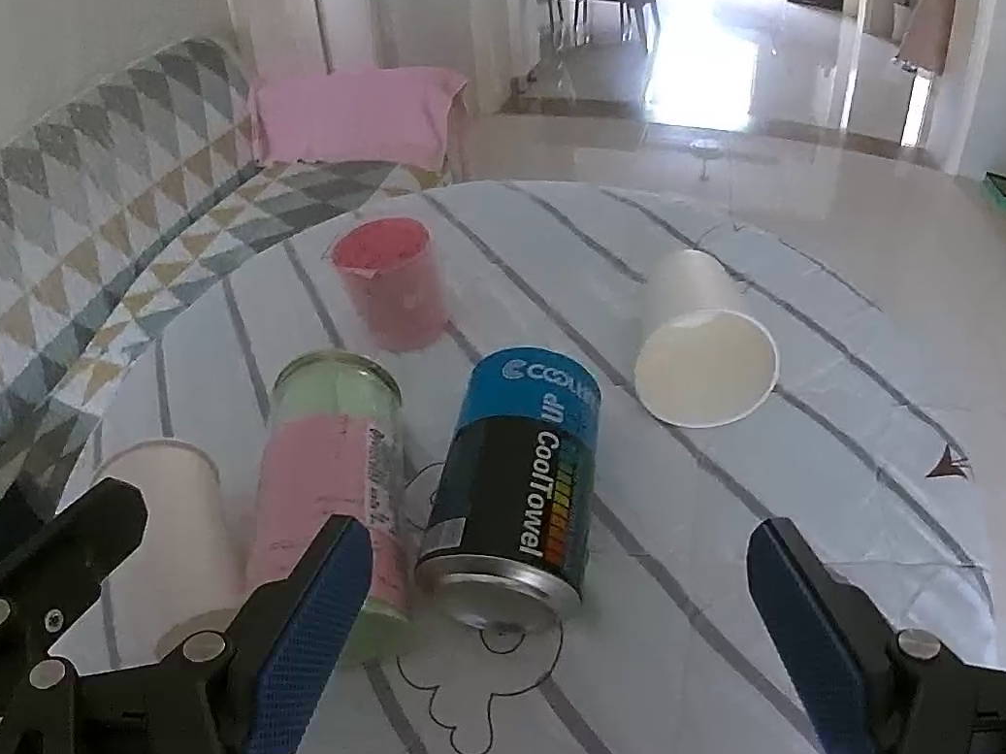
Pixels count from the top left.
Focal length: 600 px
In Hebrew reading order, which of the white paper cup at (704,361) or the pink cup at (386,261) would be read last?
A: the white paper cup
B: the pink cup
B

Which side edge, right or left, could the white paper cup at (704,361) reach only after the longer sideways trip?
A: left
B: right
A

